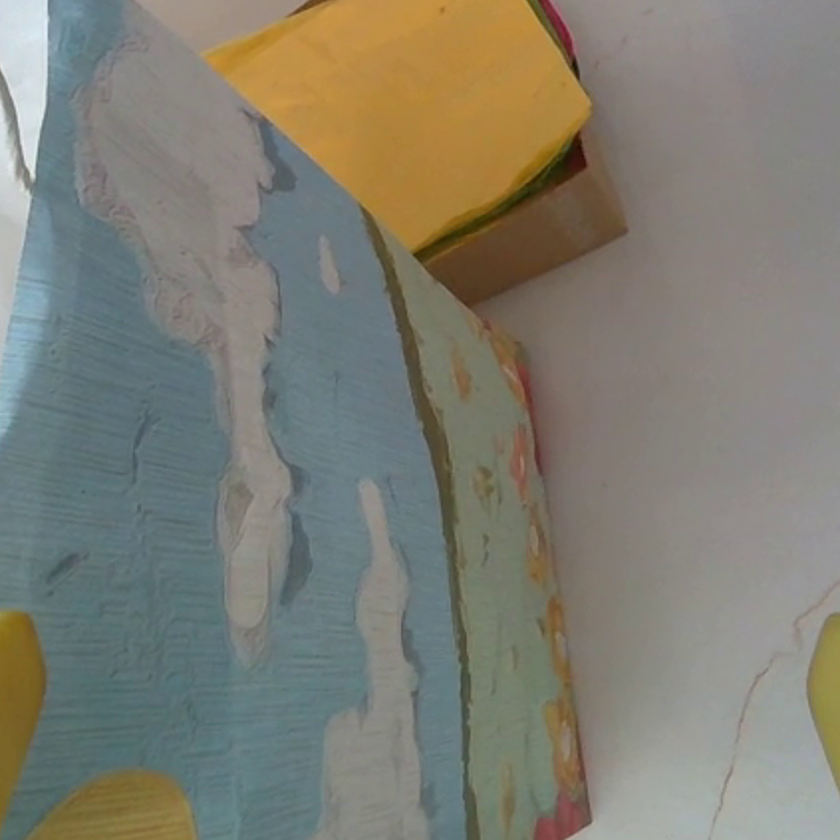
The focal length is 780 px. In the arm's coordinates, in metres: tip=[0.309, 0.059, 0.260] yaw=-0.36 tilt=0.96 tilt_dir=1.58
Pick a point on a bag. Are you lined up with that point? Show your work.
Bag: at (249, 481)
Going straight down, the gripper lands at: (720, 690)
Offset right in the image ~ -0.057 m
Offset up in the image ~ 0.036 m
Image right, in the arm's axes = (cos(yaw), sin(yaw)) = (cos(-0.36), sin(-0.36)) = (0.936, -0.352)
Image up, in the arm's axes = (-sin(yaw), cos(yaw)) = (0.352, 0.936)
Move = offset right * image right + offset up * image up = -0.057 * (0.936, -0.352) + 0.036 * (0.352, 0.936) = (-0.041, 0.054) m
Target = tip + move = (0.309, 0.059) + (-0.041, 0.054) = (0.268, 0.113) m
Length of the move = sqrt((-0.041)**2 + 0.054**2) = 0.068 m
Lined up (within 0.02 m)? 0.068 >= 0.02, so no
